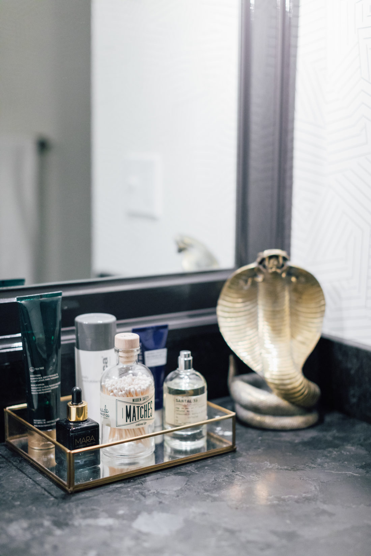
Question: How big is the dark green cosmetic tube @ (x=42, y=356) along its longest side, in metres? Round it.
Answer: Around 0.15m

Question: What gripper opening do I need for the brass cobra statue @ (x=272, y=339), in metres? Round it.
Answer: Around 0.12m

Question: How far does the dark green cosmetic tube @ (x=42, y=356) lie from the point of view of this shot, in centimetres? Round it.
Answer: Around 98cm

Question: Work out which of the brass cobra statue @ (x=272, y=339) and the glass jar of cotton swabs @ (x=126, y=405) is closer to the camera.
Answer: The glass jar of cotton swabs

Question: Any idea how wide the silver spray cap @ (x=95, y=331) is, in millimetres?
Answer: Around 46mm

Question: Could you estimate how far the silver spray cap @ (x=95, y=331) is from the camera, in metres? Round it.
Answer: Around 1.01m

